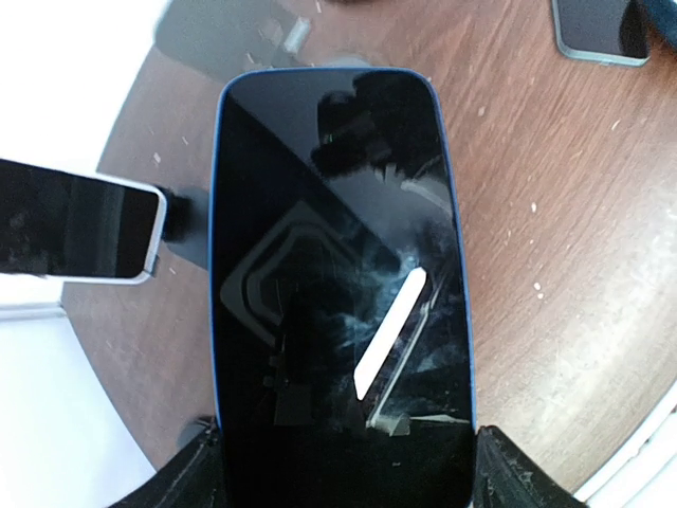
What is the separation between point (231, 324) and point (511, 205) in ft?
0.635

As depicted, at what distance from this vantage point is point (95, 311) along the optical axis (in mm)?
443

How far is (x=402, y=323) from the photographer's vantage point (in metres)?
0.094

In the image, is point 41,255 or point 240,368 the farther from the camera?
point 41,255

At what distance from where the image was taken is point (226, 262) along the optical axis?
0.092 metres

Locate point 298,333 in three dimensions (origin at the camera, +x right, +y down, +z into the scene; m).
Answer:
(-0.013, 0.018, 0.092)

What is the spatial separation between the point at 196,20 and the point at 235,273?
0.569 feet

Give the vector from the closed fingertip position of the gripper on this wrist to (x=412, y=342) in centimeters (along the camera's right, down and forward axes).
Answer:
(1.6, -3.2, 0.1)

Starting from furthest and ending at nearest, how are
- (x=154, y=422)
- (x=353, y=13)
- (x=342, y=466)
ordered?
(x=154, y=422)
(x=353, y=13)
(x=342, y=466)

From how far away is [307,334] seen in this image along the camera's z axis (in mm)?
92

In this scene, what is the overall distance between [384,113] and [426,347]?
71 mm

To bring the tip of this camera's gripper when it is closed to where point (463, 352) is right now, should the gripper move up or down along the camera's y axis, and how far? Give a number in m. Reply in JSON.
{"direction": "up", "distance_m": 0.028}

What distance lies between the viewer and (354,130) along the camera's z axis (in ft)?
0.336

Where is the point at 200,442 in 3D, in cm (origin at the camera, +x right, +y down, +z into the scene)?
(-3.8, 4.6, 7.9)

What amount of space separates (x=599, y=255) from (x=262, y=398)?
0.697 feet

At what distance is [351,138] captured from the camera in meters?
0.102

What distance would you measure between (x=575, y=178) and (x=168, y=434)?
48.4 centimetres

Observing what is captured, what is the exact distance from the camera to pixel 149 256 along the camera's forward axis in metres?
0.247

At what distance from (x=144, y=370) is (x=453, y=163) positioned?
413 mm

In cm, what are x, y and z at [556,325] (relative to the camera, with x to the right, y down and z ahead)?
(13.4, 3.9, 20.0)

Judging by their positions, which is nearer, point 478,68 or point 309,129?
point 309,129

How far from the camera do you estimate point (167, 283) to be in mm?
358

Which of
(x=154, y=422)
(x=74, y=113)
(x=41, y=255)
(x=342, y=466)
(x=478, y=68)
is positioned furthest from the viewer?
(x=74, y=113)

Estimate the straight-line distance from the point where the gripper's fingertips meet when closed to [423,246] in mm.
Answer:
62

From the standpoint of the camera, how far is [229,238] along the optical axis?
0.093 metres

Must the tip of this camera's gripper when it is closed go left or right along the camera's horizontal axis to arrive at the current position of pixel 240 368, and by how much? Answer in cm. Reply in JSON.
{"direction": "left", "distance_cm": 2.9}

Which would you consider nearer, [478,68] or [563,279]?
[563,279]
